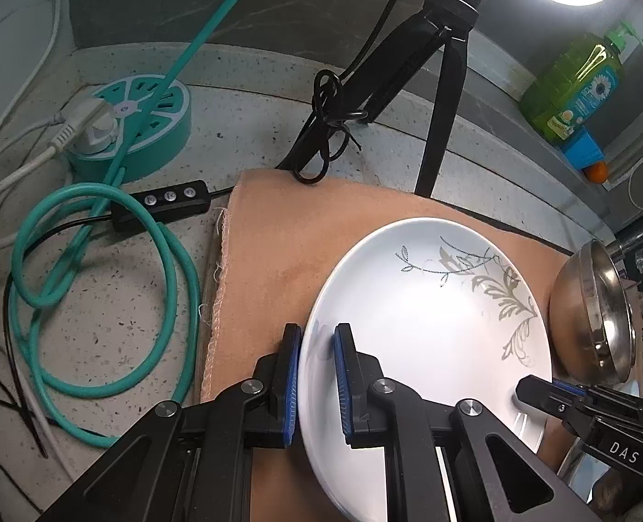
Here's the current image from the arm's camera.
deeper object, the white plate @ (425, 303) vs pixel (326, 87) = white plate @ (425, 303)
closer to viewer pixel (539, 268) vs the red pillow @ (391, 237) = No red pillow in this image
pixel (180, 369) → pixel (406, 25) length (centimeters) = 23.3
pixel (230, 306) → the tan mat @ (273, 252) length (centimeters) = 3.7
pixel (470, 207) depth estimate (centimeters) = 28.0
